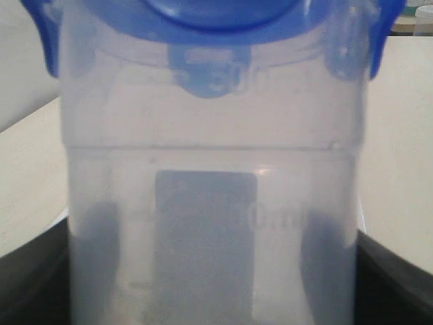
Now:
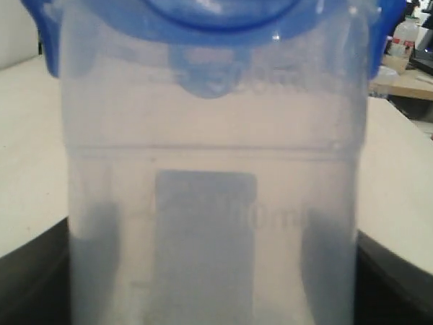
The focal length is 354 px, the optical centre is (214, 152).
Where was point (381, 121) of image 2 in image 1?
[432, 57]
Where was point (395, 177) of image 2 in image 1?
[429, 96]
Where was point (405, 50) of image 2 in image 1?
out of view
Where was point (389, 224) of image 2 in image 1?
[412, 124]
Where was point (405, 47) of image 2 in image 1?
out of view
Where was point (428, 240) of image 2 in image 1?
out of view
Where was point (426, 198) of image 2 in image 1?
out of view
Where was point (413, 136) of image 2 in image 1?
out of view
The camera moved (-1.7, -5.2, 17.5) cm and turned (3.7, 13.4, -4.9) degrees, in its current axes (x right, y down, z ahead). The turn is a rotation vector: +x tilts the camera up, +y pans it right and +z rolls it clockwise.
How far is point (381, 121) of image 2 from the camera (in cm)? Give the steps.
Match in image 1: (432, 57)
Lens distortion: small
With the camera's turn undone = (432, 57) rotated by (-3.7, -13.4, 4.9) degrees = (334, 103)
Parallax in x = 334 - 381 = -47 px
Pixels from centre = 334 - 214 = 120 px
Depth = (focal length × move right - pixels from centre × move ahead) / parallax = (354 × (-1.7) - 120 × 17.5) / (-47) = (-601.8 - 2100) / (-47) = -2701.8 / (-47) = 57.5 cm
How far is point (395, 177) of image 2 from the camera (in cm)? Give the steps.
Match in image 1: (429, 96)
Lens distortion: small
With the camera's turn undone = (429, 96) rotated by (-3.7, -13.4, 4.9) degrees = (330, 137)
Parallax in x = 330 - 395 = -65 px
Pixels from centre = 330 - 214 = 116 px
Depth = (focal length × move right - pixels from centre × move ahead) / parallax = (354 × (-1.7) - 116 × 17.5) / (-65) = (-601.8 - 2030) / (-65) = -2631.8 / (-65) = 40.5 cm
